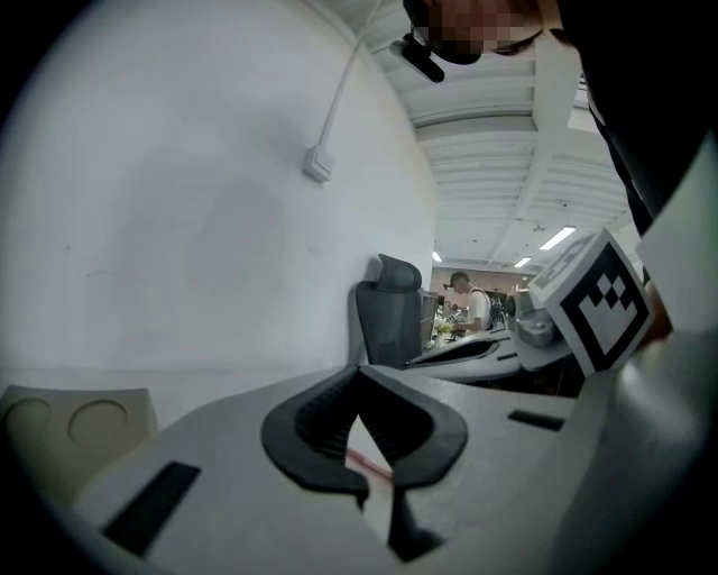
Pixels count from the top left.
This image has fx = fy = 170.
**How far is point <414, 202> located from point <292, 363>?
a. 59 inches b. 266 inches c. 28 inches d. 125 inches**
a

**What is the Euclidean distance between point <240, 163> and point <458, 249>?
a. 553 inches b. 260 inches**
b

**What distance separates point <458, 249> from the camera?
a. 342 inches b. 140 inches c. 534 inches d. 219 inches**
d

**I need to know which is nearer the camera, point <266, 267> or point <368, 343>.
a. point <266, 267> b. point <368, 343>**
a

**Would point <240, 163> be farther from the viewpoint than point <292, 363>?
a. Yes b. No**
b

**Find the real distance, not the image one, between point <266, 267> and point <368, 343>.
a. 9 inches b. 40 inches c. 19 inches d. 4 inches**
c

